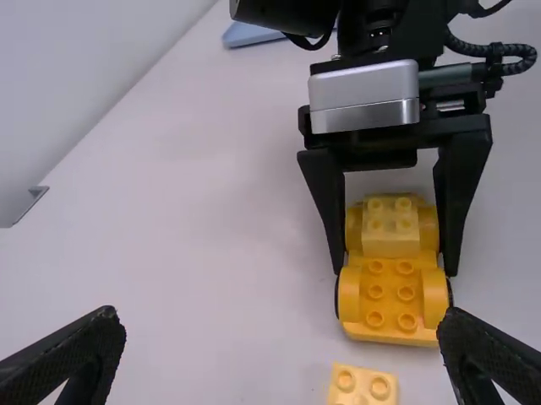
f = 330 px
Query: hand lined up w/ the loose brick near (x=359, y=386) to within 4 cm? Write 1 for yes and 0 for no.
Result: 0
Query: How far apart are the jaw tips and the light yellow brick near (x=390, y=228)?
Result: approximately 11.9 cm
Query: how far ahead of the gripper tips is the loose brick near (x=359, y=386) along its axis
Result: approximately 3.4 cm
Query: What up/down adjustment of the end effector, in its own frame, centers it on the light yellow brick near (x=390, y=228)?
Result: down 2.4 cm
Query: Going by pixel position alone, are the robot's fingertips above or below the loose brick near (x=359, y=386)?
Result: above
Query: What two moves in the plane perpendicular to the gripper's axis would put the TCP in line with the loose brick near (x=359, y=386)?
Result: right 3.9 cm, down 7.6 cm
